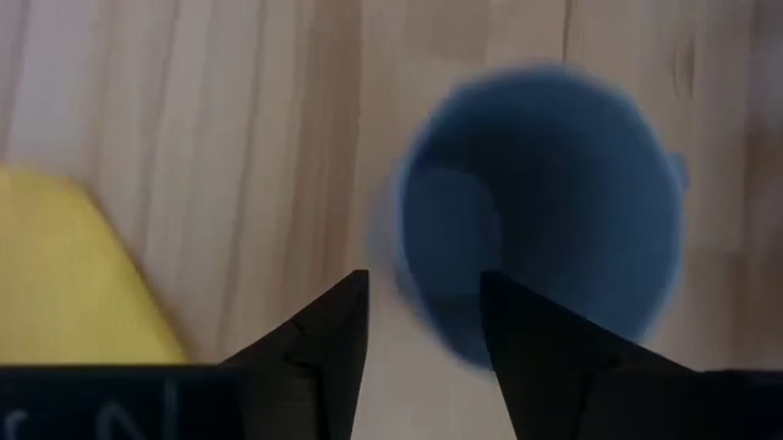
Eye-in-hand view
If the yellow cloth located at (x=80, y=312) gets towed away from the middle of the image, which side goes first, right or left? Left
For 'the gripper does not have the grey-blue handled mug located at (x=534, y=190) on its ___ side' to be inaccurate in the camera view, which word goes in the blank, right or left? Right
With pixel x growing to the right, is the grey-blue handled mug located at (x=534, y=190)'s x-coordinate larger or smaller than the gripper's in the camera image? Larger
